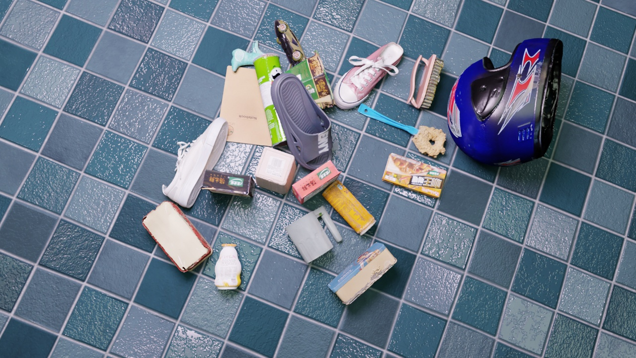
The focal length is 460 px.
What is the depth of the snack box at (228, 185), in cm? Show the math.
Edge pixels: (203, 179), (254, 187)
Real span across the line of sight ~ 12.7 cm
Apparent span = sqrt((254 - 203)**2 + (187 - 179)**2) = 52 px
Depth = focal length * real span / apparent span = 460 * 12.7 / 52 = 112.3 cm
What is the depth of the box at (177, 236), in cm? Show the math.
Edge pixels: (154, 209), (199, 264)
Real span across the line of sight ~ 17.3 cm
Apparent span = sqrt((199 - 154)**2 + (264 - 209)**2) = 71 px
Depth = focal length * real span / apparent span = 460 * 17.3 / 71 = 112.1 cm
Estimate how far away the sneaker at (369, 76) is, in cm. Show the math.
Edge pixels: (333, 100), (400, 45)
Real span across the line of sight ~ 22.8 cm
Apparent span = sqrt((400 - 333)**2 + (100 - 45)**2) = 87 px
Depth = focal length * real span / apparent span = 460 * 22.8 / 87 = 120.6 cm
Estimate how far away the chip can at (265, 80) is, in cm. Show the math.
Edge pixels: (264, 54), (284, 143)
Real span across the line of sight ~ 23.5 cm
Apparent span = sqrt((284 - 264)**2 + (143 - 54)**2) = 91 px
Depth = focal length * real span / apparent span = 460 * 23.5 / 91 = 118.8 cm
